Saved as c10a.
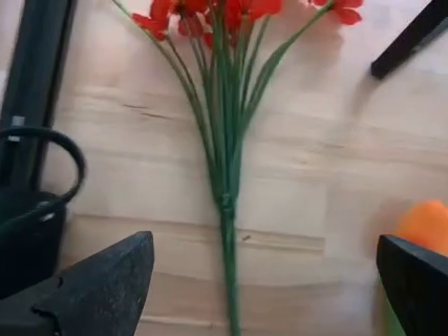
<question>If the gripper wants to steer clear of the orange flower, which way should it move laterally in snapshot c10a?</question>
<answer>left</answer>
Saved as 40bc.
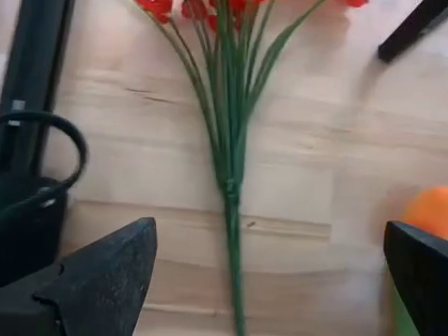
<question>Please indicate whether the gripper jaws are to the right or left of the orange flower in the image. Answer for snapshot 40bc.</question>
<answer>left</answer>
